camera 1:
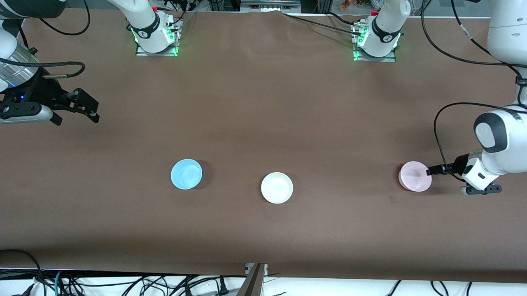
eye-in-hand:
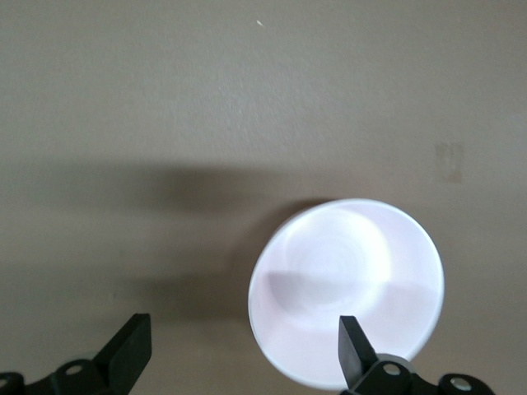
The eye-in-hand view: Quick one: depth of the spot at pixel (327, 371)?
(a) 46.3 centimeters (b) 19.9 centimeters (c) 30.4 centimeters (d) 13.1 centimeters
(b) 19.9 centimeters

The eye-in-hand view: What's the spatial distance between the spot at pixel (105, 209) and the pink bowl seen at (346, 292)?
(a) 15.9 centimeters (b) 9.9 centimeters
(a) 15.9 centimeters

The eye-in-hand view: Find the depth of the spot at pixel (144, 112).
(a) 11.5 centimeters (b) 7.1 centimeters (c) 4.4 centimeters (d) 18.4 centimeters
(d) 18.4 centimeters

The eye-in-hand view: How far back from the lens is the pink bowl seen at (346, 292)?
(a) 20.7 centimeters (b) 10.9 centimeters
(a) 20.7 centimeters

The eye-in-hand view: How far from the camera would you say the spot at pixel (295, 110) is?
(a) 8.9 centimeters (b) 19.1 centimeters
(b) 19.1 centimeters

